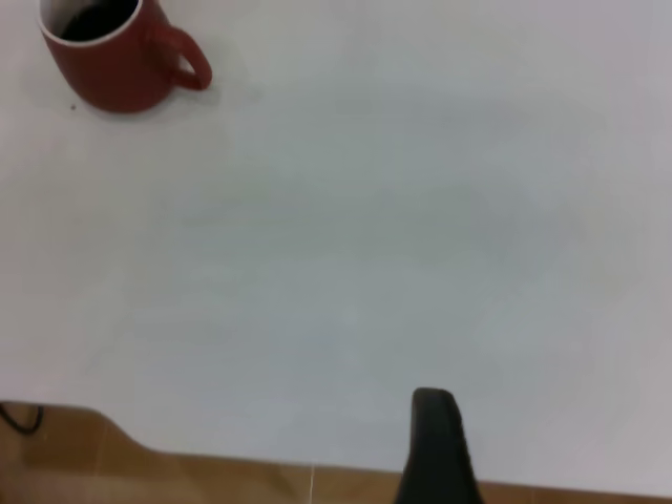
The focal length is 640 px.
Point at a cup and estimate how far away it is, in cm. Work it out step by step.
Pixel: (110, 68)
Edge pixels: (53, 56), (205, 56)
Apparent size = 205 - 53 = 152 px
Real size ≈ 11.3 cm
Depth = focal length · real size / apparent size = 640 · 11.3 / 152 = 47.6 cm
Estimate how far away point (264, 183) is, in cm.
51.4
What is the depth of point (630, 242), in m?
0.478
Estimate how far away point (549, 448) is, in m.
0.431
